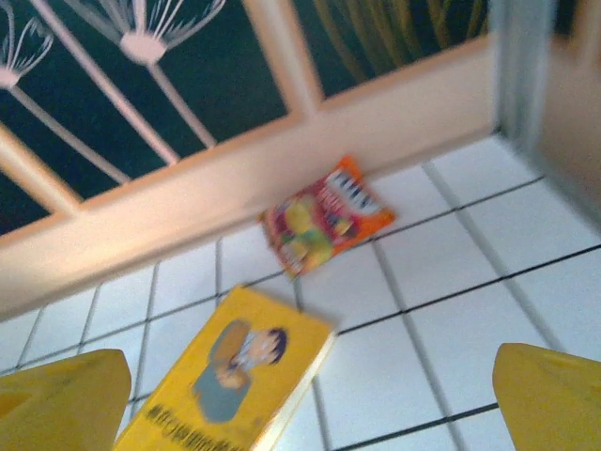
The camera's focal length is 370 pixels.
Which edge of the flat yellow picture book, left or right as the camera sees it, should a person grab to hold it at the end farthest from the gripper?
1) right
2) left
Answer: 2
If you swept your eyes up from the bottom edge of the picture, which of the red-orange foil snack packet at (x=324, y=216) or the flat yellow picture book would you come to first?
1) the flat yellow picture book
2) the red-orange foil snack packet
Answer: 1
Going to the flat yellow picture book and then back again, does the gripper move rightward first, in the camera's view?
1) yes
2) no
Answer: 2
If the items were numbered upward starting from the bottom of the picture, which of the red-orange foil snack packet at (x=324, y=216) or the flat yellow picture book gets the smaller number?
1) the flat yellow picture book
2) the red-orange foil snack packet
Answer: 1
